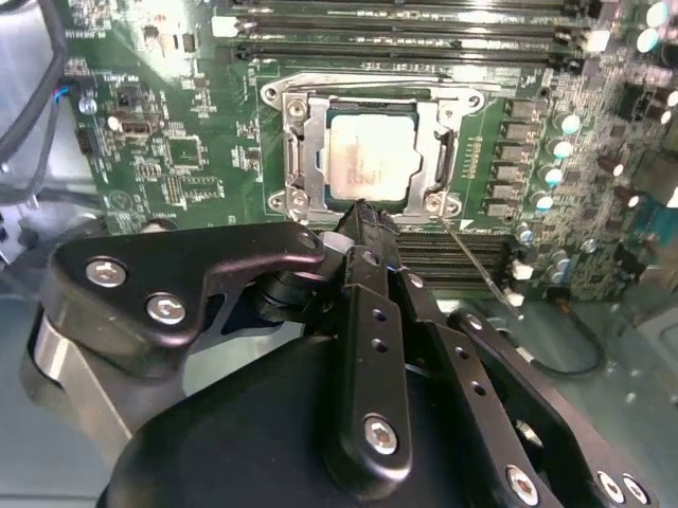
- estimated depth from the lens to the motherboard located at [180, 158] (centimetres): 21
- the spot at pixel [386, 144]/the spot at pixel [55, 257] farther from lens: spot at pixel [386, 144]
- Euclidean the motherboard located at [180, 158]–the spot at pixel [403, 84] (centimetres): 11
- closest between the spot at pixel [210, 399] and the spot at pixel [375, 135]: spot at pixel [210, 399]
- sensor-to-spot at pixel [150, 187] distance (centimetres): 22
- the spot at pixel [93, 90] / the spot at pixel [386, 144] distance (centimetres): 14
